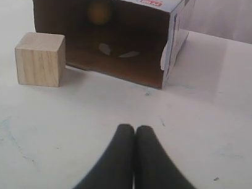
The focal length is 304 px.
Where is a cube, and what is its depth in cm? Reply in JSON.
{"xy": [39, 59], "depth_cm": 44.3}
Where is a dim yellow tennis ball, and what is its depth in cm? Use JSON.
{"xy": [99, 12], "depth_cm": 65.2}
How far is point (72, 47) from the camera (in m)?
0.572
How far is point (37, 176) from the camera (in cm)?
32.2
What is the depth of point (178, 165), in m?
0.356
